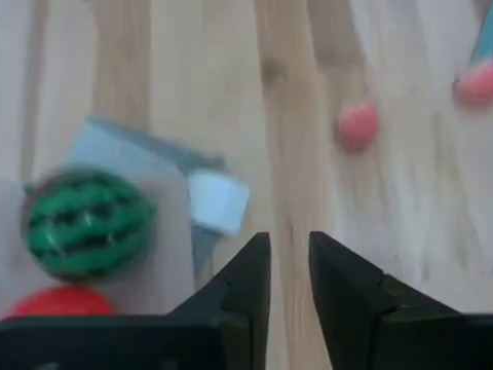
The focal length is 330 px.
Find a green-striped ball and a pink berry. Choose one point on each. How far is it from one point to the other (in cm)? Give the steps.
Green-striped ball: at (88, 212), depth ≈ 15.3 cm
Pink berry: at (357, 118), depth ≈ 22.0 cm
Difference across the image ≈ 15.5 cm
Depth difference = 22.0 - 15.3 = 6.7 cm
Total distance = sqrt(difference across the image^2 + depth difference^2) = sqrt(15.5^2 + 6.7^2) = 16.9 cm
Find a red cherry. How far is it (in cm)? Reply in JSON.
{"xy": [64, 301], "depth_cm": 15.3}
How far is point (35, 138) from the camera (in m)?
0.254
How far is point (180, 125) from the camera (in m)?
0.250
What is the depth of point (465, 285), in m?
0.212
